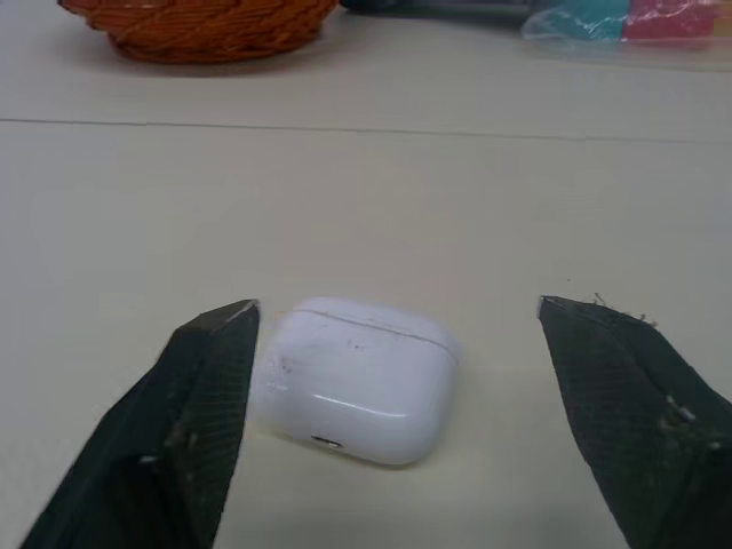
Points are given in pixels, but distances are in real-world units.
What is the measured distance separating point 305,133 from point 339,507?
0.21 meters

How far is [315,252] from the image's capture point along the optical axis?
0.17 m

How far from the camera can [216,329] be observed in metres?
0.08

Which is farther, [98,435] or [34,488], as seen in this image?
[34,488]

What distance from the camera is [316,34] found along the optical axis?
1.315 ft

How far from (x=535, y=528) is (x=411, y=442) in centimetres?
3.2

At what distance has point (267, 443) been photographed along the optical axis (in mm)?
110

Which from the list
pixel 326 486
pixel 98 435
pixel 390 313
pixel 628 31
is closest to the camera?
pixel 98 435

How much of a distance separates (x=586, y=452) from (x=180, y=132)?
0.835 ft

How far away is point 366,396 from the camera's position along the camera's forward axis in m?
0.11

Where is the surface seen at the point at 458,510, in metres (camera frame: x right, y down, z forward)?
(0.019, 0.050, 0.097)

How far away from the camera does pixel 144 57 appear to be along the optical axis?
0.35 m

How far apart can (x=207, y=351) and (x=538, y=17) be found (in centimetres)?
46.3

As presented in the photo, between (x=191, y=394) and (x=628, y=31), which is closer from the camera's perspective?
(x=191, y=394)

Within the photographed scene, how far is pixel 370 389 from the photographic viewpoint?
114mm

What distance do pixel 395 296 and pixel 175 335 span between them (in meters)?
0.09

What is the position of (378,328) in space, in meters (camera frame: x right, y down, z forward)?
(0.003, 0.015, 0.127)

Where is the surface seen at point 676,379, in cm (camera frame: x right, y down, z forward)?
(4.5, 1.5, 6.5)

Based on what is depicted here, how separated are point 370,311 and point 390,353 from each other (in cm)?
1.6

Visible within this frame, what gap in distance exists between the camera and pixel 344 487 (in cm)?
10.1

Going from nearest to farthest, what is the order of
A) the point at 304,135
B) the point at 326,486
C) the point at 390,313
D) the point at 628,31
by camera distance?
the point at 326,486, the point at 390,313, the point at 304,135, the point at 628,31

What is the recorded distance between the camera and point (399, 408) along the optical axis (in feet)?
0.36
